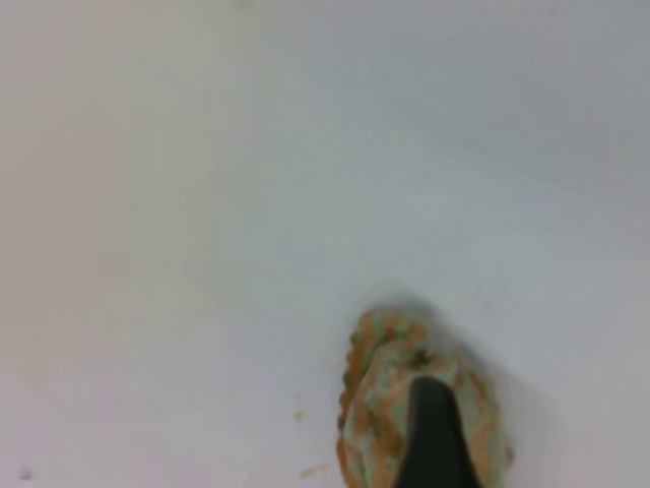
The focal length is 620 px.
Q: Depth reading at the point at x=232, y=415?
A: about 13.8 inches
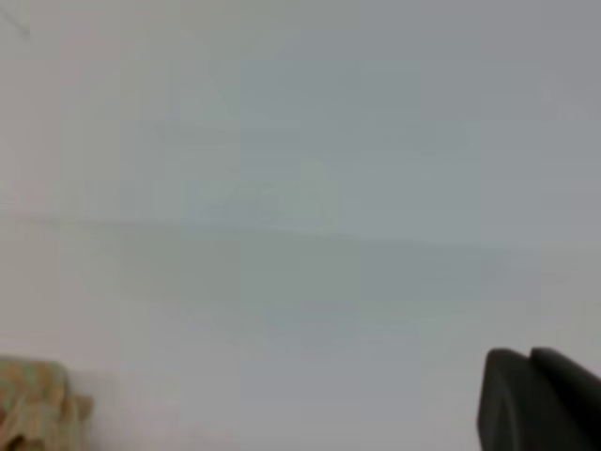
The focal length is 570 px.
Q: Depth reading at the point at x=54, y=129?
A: about 19.5 inches
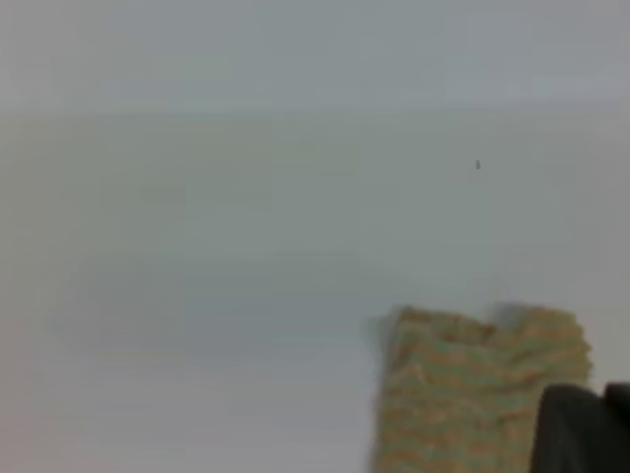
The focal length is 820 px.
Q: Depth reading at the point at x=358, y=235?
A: about 19.8 inches
